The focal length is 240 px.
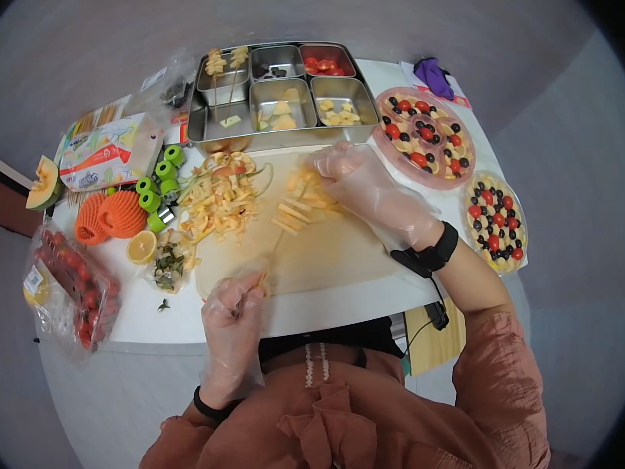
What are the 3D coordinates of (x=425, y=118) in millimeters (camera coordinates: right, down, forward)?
(257, -258, 450)

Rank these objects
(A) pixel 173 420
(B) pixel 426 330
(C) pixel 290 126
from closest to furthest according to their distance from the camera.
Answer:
(A) pixel 173 420 → (C) pixel 290 126 → (B) pixel 426 330

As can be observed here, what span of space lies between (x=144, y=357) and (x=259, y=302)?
97.5 centimetres

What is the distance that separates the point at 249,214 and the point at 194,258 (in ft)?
0.36

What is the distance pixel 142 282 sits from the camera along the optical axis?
1.043ft

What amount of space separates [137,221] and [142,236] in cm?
2.6

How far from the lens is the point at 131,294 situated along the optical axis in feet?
1.01

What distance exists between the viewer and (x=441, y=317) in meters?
0.65

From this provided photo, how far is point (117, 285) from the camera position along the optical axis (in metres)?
0.30

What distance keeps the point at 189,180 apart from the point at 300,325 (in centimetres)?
30.0

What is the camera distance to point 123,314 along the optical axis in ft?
0.98

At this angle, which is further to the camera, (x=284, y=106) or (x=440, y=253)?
(x=284, y=106)

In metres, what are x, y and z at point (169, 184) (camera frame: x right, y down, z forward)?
(-0.239, -0.085, 0.347)

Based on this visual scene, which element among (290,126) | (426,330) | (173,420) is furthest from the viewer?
(426,330)

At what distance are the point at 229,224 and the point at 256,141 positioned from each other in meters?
0.16

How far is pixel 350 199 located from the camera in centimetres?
28.8

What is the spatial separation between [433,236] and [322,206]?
0.17 m

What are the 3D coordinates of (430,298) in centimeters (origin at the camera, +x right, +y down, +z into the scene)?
(21.0, 11.0, 38.0)

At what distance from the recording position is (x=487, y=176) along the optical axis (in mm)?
435

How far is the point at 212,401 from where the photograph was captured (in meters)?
0.23

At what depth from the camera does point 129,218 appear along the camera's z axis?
11.52 inches

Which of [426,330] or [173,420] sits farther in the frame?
[426,330]
